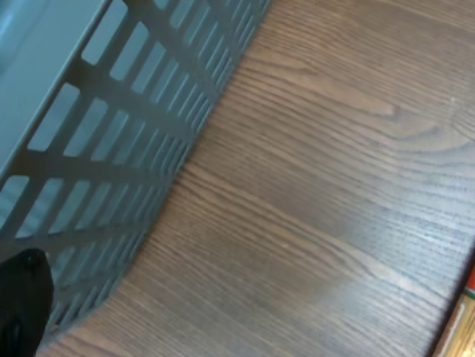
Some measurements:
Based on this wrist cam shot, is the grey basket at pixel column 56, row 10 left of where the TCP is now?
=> Yes
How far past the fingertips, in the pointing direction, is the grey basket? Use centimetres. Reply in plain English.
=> Still 6.8 cm.
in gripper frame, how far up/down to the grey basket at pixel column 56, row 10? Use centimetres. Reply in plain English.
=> Shift 4.3 cm up.
